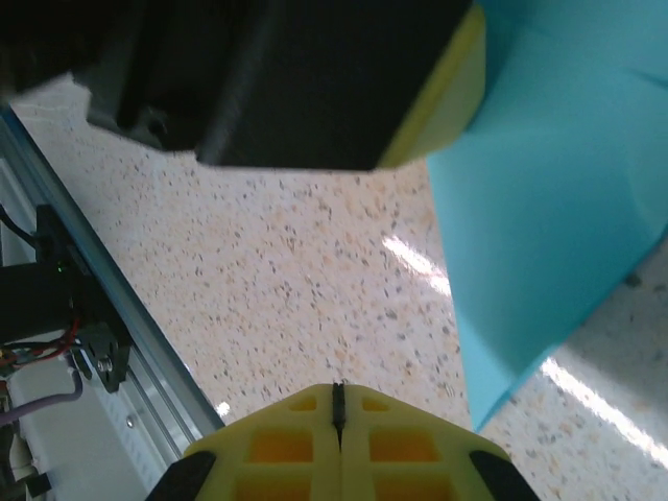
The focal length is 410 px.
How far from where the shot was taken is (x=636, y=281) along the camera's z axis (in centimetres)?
9.4

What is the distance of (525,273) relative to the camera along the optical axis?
0.362 feet

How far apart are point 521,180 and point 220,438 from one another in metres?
0.093

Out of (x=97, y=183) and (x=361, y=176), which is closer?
(x=361, y=176)

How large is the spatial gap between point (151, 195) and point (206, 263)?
2.65 inches

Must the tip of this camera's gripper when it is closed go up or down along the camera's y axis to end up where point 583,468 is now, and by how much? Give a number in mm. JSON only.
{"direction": "down", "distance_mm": 22}

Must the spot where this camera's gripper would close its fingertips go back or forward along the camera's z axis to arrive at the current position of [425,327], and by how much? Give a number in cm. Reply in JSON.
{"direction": "forward", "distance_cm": 4.1}

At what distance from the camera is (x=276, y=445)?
0.072m

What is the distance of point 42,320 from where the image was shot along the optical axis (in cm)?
32.5

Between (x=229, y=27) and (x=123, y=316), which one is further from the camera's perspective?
(x=123, y=316)

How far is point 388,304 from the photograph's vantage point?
143 millimetres

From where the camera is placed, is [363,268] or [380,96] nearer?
[380,96]

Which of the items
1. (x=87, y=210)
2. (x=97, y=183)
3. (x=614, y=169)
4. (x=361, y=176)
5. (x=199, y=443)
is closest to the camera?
(x=199, y=443)

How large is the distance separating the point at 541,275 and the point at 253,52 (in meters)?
0.088

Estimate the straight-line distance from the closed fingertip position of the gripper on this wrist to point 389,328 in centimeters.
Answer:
5.5

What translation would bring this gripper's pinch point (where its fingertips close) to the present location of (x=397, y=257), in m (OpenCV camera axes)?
(0.019, -0.034, 0.044)

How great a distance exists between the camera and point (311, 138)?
79mm

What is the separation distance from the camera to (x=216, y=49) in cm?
7.5

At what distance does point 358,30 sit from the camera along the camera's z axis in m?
0.069

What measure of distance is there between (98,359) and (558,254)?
36.1 cm

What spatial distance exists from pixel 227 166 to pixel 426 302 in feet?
0.265

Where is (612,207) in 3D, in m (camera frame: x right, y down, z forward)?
(0.065, -0.011, 0.095)

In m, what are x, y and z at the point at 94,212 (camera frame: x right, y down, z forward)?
(-0.192, -0.034, 0.322)

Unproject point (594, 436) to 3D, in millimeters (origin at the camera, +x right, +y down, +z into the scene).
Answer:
(67, 47, 105)

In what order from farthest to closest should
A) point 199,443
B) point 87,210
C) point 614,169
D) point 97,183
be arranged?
point 87,210 → point 97,183 → point 614,169 → point 199,443

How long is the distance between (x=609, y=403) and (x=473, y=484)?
0.068 metres

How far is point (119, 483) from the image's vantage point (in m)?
0.385
